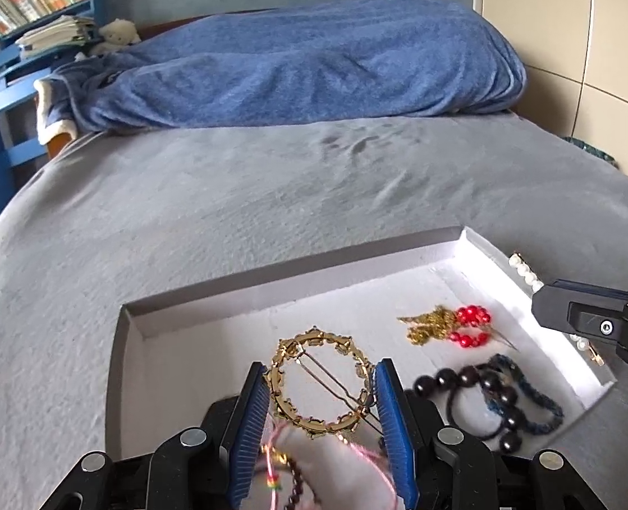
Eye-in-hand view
Input: closer to camera: the spot at pixel [545, 358] or the spot at pixel [505, 115]?
Output: spot at pixel [545, 358]
Input: How much more distant from the viewpoint is the spot at pixel [56, 198] than the spot at pixel [299, 442], in inches? Just the number.
Output: 10.8
Input: Can you tell how far the spot at pixel [309, 424] is from the camera, in inches? Just the number.
Output: 4.2
Input: distance camera the spot at pixel [58, 91]
[inches] Just the number.
Output: 24.3
Input: Report the depth value at the spot at pixel [553, 179]. [inches] Just the number.
Output: 19.7
Input: how far is it the spot at pixel [553, 179] to the spot at pixel [309, 424]
[inches] Just the number.
Output: 24.1
